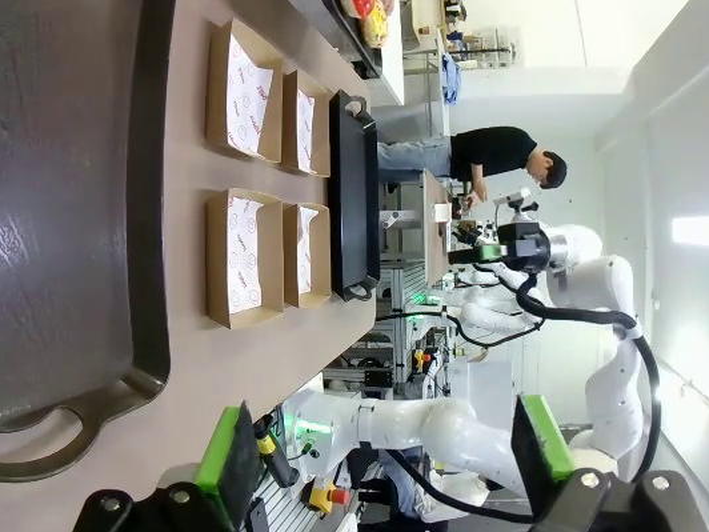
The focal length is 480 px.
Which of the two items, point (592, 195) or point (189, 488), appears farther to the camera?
point (592, 195)

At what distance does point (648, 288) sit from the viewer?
11.680 feet

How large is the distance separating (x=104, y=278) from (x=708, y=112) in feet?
11.35

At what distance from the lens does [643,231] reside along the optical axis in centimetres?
363.9

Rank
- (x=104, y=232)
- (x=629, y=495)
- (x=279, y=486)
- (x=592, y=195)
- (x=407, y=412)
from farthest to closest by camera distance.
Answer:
1. (x=592, y=195)
2. (x=407, y=412)
3. (x=279, y=486)
4. (x=104, y=232)
5. (x=629, y=495)

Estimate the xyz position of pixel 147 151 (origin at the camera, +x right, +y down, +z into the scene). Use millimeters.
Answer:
(-171, -92, 364)

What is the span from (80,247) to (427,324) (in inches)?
106.10

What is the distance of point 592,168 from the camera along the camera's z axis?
4450 millimetres

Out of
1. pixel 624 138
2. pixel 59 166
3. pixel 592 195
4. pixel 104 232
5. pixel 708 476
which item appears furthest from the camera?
pixel 592 195

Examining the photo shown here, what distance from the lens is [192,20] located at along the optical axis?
43.4 cm

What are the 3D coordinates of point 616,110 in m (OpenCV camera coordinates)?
(2.556, -1.525, 4.074)

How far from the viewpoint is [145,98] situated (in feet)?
1.18

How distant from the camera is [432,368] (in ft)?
9.57

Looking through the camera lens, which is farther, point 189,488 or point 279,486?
point 279,486

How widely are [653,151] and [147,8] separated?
4.09m

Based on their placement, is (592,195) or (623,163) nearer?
(623,163)

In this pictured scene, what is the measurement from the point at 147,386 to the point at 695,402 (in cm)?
349.9

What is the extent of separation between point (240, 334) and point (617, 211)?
14.818 feet

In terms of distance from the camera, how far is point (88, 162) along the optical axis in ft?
1.04

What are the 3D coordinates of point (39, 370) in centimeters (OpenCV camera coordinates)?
(-21.1, 7.0, 27.0)

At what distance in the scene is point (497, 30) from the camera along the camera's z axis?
14.150ft

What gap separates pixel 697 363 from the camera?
2685mm

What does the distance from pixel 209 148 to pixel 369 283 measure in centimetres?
62.9
